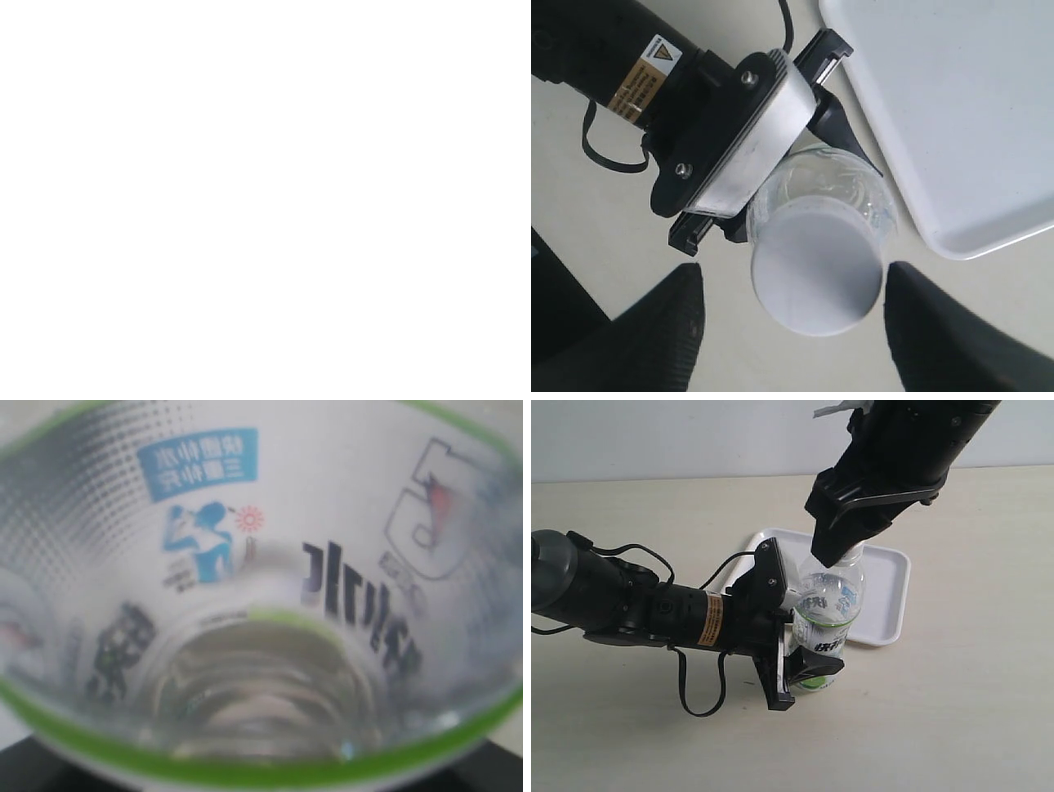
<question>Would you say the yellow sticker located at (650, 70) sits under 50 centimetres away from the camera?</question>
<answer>Yep.</answer>
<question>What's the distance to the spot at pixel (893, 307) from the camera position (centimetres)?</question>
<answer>11.1 centimetres.</answer>
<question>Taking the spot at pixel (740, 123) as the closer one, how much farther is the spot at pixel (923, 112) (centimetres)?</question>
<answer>17.5 centimetres.</answer>
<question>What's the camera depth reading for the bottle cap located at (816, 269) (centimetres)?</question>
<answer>11.6 centimetres.</answer>
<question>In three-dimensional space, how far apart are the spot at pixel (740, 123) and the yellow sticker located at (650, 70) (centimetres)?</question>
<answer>7.0 centimetres.</answer>
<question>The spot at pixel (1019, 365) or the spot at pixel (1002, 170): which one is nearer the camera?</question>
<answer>The spot at pixel (1019, 365).</answer>
